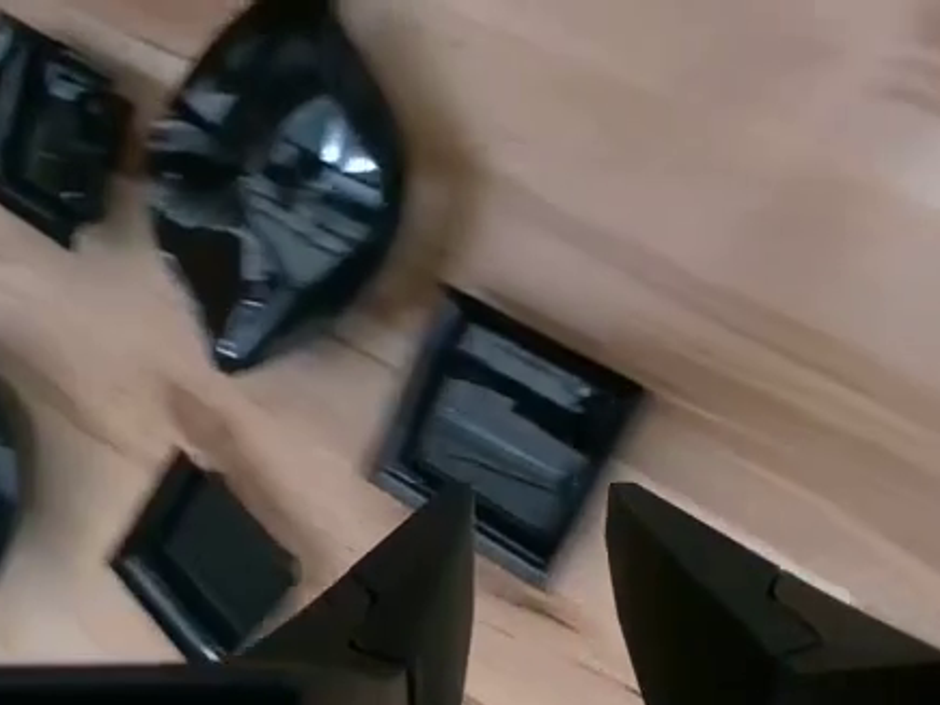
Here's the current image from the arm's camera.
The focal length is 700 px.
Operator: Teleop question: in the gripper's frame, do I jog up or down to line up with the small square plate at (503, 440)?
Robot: It's down.
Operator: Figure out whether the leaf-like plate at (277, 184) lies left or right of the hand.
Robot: My answer: left.
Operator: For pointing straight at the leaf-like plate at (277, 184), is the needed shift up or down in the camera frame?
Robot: Camera frame says up.
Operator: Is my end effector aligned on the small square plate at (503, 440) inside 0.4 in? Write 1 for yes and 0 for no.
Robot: 0
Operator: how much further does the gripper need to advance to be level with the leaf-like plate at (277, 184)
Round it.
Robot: Looks like 4 in.
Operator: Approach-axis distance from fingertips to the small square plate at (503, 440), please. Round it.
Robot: Roughly 3 in ahead of the tips.
